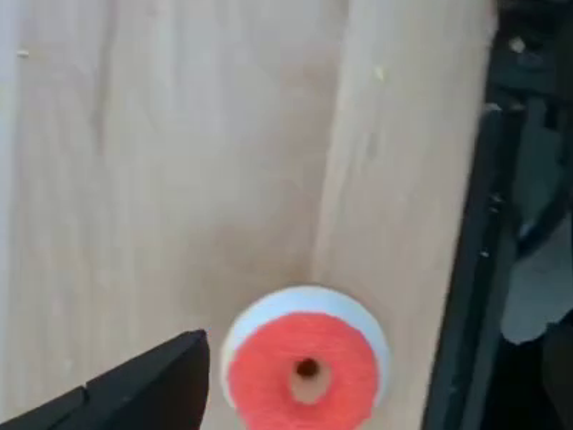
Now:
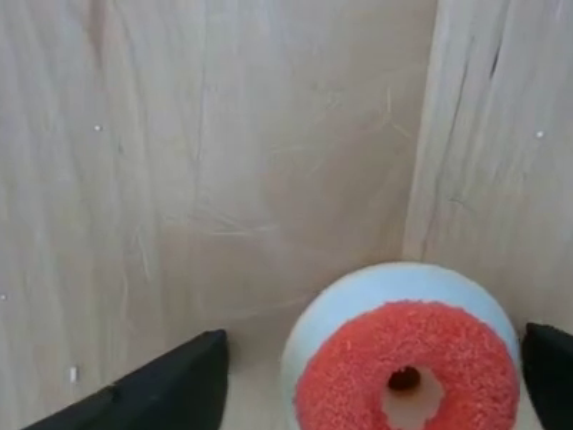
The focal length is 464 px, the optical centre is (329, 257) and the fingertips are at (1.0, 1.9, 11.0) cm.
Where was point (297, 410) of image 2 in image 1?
[229, 386]
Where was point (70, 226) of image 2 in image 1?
[73, 256]
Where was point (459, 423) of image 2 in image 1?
[338, 396]
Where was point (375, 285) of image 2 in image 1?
[285, 301]
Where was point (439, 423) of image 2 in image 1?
[327, 396]
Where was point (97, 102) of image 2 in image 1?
[99, 170]
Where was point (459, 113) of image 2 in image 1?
[350, 184]
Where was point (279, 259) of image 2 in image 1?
[223, 281]
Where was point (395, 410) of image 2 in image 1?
[300, 388]
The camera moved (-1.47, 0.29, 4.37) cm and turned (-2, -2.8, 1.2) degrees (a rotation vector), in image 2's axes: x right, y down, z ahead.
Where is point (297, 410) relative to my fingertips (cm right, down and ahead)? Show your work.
Match in image 1: (229, 386)
Lens distortion: small
Corrected for the turn = (229, 386) rotated by (2, 2.8, -1.2) degrees = (256, 369)
Disparity in x = 256 − 297 = -41 px
Pixels from centre = 256 − 329 = -73 px
Depth = (focal length × move right − pixels from centre × move ahead) ÷ disparity = (464 × (-1.47) − (-73) × 4.37) ÷ (-41) = (-682.08 − (-319.01)) ÷ (-41) = -363.07 ÷ (-41) = 8.9 cm
Right of the camera = (x − centre x) × depth ÷ focal length = (297 − 329) × 8.9 ÷ 464 = -0.6 cm
Down from the camera = (y − centre y) × depth ÷ focal length = (410 − 257) × 8.9 ÷ 464 = 2.9 cm
From the fingertips = (right, down, depth) − fingertips = (-0.6, 2.9, 8.9) − (1.0, 1.9, 11.0) = (-1.6, 1.0, -2.1) cm
Would the fingertips close on that exact spot? yes
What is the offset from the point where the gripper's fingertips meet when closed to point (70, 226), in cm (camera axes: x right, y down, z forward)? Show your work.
Match in image 1: (73, 256)
Lens distortion: small
Corrected for the turn = (73, 256) rotated by (2, 2.8, -1.2) degrees = (102, 245)
Disparity in x = 102 − 70 = 32 px
Pixels from centre = 102 − 329 = -227 px
Depth = (focal length × move right − pixels from centre × move ahead) ÷ disparity = (464 × (-1.47) − (-227) × 4.37) ÷ 32 = (-682.08 − (-991.99)) ÷ 32 = 309.91 ÷ 32 = 9.7 cm
Right of the camera = (x − centre x) × depth ÷ focal length = (70 − 329) × 9.7 ÷ 464 = -5.4 cm
Down from the camera = (y − centre y) × depth ÷ focal length = (226 − 257) × 9.7 ÷ 464 = -0.6 cm
From the fingertips = (right, down, depth) − fingertips = (-5.4, -0.6, 9.7) − (1.0, 1.9, 11.0) = (-6.4, -2.5, -1.3) cm
Would the fingertips close on that exact spot? no
